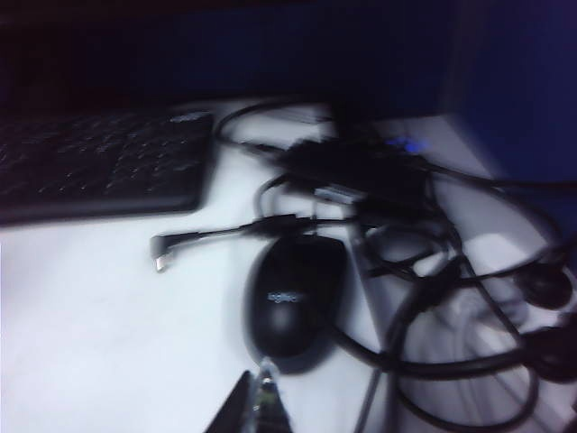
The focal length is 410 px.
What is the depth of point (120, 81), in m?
0.562
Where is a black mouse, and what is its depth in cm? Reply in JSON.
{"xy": [299, 274], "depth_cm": 25.2}
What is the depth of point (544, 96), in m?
0.412
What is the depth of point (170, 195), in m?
0.367
